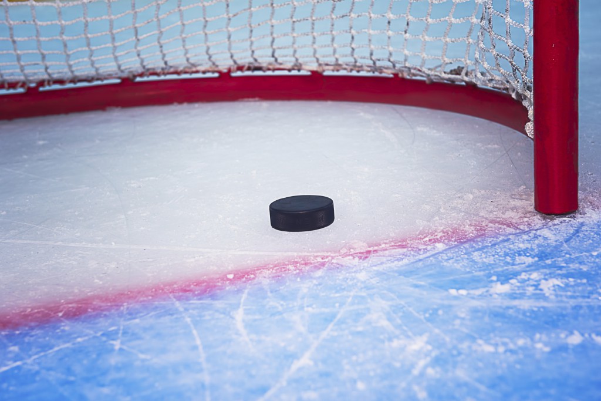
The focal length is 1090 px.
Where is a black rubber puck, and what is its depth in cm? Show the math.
Pixel: (301, 213)
Edge pixels: (269, 215), (333, 210)
Size in the image = √((333 - 269)² + (215 - 210)²) = 64 px
Physical size ≈ 7.6 cm
Depth = focal length × physical size / size in the image = 1090 × 7.6 / 64 = 129.4 cm
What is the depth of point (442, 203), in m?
1.352
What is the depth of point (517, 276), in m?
1.121
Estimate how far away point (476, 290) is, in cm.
109.8
